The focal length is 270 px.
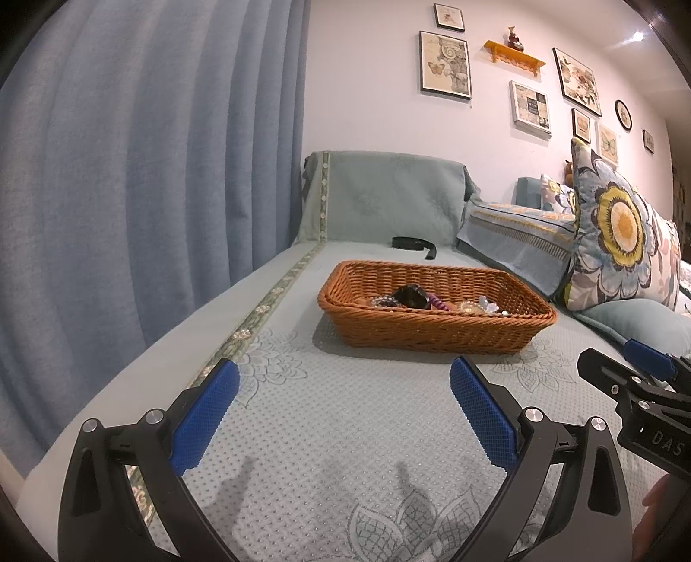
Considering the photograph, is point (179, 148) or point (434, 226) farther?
point (434, 226)

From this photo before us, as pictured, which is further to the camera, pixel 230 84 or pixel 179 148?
pixel 230 84

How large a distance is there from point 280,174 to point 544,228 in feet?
3.305

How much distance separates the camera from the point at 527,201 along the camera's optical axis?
1.181 metres

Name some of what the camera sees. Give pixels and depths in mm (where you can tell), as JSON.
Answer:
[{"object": "black strap", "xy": [415, 244], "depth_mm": 1063}, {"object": "purple coil band", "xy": [439, 301]}, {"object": "blue curtain", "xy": [130, 173], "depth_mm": 307}, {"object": "dark bracelet", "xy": [410, 296]}, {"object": "brown wicker basket", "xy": [436, 329], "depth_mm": 265}]

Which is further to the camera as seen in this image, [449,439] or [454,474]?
[449,439]

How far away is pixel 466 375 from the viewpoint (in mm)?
95

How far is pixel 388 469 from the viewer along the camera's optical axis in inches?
5.88

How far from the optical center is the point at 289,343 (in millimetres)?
311

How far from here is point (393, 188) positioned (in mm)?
1163

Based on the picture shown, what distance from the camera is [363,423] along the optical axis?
194 mm

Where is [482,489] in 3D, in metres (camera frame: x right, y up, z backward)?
(0.093, -0.137, -0.122)

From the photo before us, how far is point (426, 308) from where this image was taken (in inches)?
11.99

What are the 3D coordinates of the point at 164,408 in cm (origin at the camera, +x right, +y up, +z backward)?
(-16.7, -11.3, -18.5)

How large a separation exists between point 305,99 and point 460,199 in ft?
3.248

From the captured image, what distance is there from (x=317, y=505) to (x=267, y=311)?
31.2cm

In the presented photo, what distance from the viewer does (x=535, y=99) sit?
103.1cm

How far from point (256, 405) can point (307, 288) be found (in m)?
0.312
